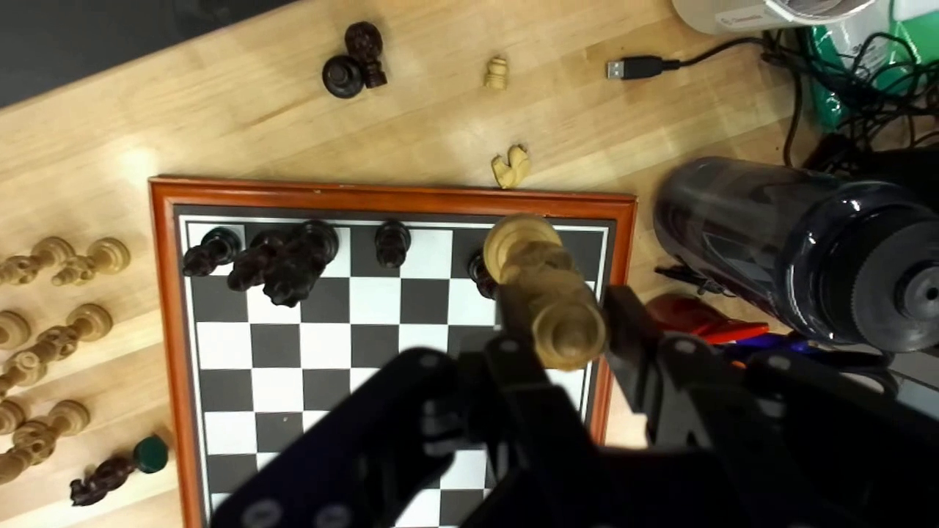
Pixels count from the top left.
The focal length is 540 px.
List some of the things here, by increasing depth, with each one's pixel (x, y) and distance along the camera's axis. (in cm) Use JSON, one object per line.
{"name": "dark plastic water bottle", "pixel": [836, 261], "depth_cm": 26.7}
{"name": "dark wooden chess piece", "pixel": [293, 274], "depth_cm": 31.3}
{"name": "dark wooden chess piece", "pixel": [251, 265], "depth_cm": 35.2}
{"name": "dark wooden chess piece", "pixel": [342, 76], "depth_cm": 37.9}
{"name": "dark wooden chess piece", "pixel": [363, 41], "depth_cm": 38.2}
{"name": "dark wooden chess piece", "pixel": [392, 239], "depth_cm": 38.2}
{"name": "dark wooden chess piece", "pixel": [220, 246], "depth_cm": 39.5}
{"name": "dark wooden chess piece", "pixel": [477, 270], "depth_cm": 41.5}
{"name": "chessboard", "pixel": [250, 375], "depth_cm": 43.5}
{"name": "red plastic object", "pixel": [673, 312], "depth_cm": 44.4}

